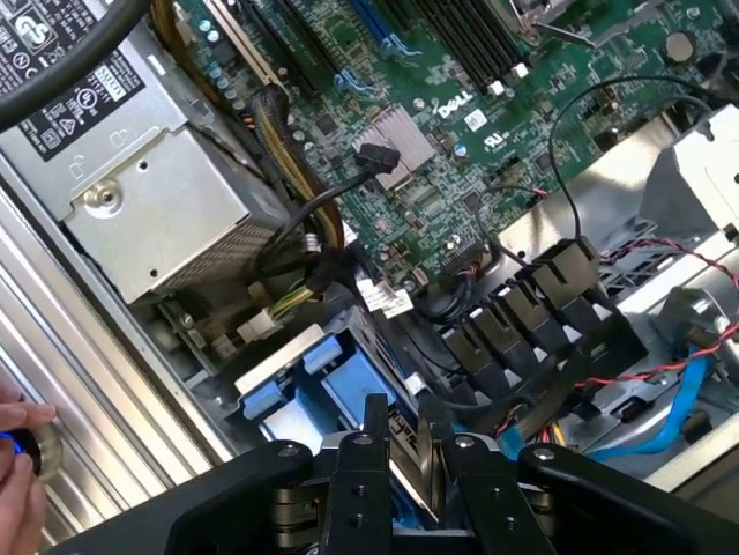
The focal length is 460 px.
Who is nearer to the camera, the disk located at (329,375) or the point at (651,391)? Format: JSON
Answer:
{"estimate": "disk located at (329,375)"}
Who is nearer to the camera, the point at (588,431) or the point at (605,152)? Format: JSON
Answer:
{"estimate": "point at (588,431)"}
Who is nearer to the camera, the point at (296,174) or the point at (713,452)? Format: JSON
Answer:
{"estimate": "point at (713,452)"}
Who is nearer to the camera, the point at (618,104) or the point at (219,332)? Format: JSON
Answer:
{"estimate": "point at (219,332)"}
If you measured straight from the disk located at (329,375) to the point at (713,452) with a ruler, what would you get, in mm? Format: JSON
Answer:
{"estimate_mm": 161}
